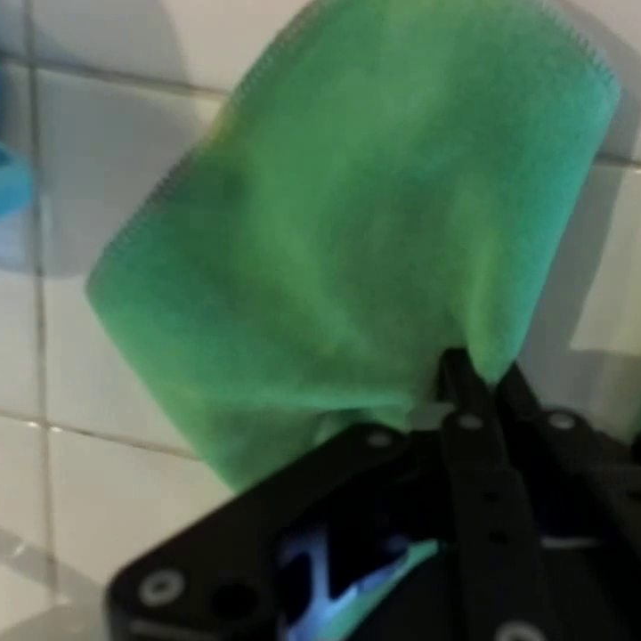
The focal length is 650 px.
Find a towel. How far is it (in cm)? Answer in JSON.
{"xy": [335, 247], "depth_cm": 16.3}
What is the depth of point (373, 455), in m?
0.115
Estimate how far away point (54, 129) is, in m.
0.177
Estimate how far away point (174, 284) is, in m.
0.171
